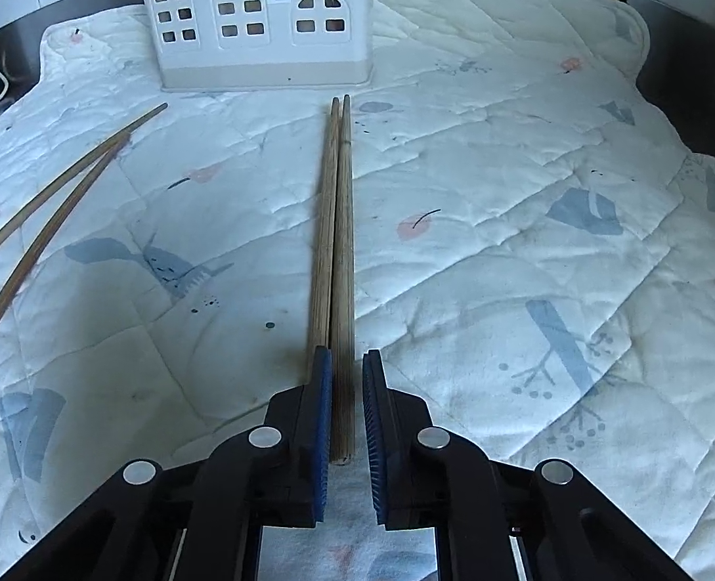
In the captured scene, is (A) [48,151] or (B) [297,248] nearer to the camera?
(B) [297,248]

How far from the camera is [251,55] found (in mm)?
271

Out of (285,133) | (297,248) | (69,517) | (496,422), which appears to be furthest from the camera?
(285,133)

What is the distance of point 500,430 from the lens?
12.2cm

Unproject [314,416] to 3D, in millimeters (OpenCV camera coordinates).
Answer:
(-10, 29, 90)

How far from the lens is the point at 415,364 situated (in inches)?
5.45

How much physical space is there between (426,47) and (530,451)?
0.384m

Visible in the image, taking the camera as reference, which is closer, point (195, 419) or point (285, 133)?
point (195, 419)

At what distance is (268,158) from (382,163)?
6.6cm

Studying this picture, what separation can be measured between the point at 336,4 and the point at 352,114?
0.088 metres

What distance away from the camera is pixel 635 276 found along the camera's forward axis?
6.33 inches

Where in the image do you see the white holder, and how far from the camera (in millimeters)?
(264, 4), 238 millimeters

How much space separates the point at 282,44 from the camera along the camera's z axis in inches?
10.36

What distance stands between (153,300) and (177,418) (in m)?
0.057

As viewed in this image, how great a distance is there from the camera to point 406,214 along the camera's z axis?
0.189 meters

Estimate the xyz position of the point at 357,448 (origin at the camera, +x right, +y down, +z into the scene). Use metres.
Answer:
(0.000, 0.049, 0.119)

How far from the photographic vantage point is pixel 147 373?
0.443 ft

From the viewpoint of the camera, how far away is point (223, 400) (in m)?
0.130
